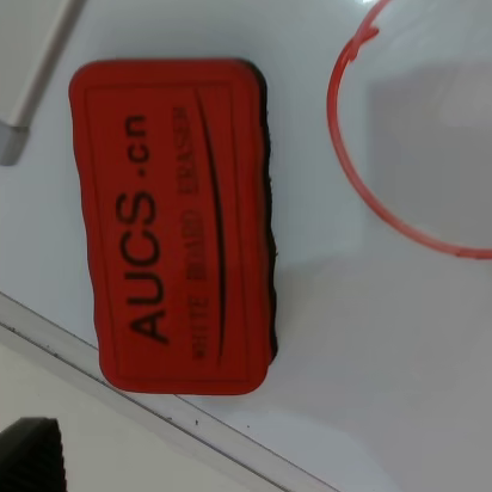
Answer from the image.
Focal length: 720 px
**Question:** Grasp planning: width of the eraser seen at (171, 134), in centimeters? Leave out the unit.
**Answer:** 5.7

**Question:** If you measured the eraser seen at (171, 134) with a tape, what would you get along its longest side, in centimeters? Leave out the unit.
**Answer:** 10.4

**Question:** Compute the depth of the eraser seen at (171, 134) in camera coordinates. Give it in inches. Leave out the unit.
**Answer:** 8.4

